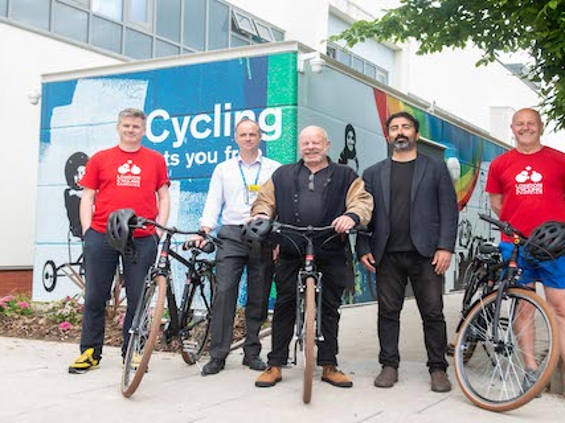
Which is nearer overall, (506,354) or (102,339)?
(506,354)

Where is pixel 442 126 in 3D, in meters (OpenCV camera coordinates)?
(2.71, -1.45, 11.57)

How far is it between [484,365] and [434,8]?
12.9 ft

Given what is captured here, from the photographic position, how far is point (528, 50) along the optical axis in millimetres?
5923

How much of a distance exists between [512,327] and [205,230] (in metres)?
2.25

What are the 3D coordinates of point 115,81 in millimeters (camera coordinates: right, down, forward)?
(-2244, -1761, 9539)

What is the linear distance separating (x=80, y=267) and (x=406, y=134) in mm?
6280

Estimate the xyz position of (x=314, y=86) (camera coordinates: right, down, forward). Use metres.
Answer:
(0.38, -1.50, 8.32)

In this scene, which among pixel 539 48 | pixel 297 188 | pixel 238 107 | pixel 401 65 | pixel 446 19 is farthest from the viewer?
pixel 401 65

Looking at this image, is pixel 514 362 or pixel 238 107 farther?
pixel 238 107

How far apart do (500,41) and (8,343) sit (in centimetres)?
564

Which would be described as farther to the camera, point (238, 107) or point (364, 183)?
point (238, 107)

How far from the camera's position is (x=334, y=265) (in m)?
4.67

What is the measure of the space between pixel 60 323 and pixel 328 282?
383 cm

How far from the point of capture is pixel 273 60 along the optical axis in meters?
8.18

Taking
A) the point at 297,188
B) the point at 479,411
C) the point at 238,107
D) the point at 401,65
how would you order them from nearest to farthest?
1. the point at 479,411
2. the point at 297,188
3. the point at 238,107
4. the point at 401,65

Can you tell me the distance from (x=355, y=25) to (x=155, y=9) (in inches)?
306

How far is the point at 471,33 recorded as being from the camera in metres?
6.91

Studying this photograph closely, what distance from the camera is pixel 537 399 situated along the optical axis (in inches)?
163

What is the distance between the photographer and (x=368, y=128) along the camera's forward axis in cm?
958

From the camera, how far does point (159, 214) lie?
5241 mm

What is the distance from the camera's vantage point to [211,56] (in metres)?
8.67

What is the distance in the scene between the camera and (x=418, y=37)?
733cm
